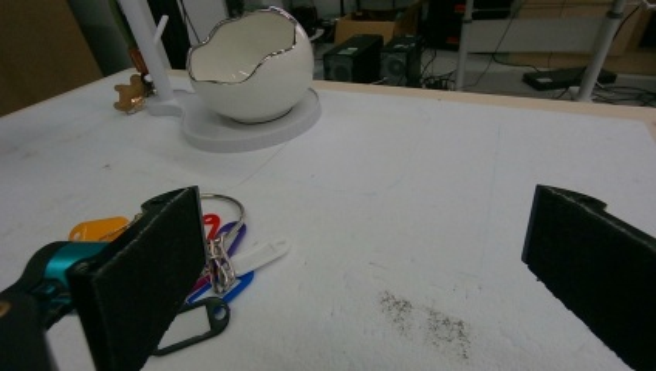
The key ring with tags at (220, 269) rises 1.7cm from the table.
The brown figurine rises 3.8cm from the table.
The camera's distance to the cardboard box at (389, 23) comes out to 229.4cm.
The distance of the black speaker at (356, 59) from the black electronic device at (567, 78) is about 123.6cm.
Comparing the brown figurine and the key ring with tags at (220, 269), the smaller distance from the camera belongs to the key ring with tags.
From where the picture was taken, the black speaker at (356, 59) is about 162.1cm away.
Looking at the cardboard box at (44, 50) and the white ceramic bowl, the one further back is the cardboard box.
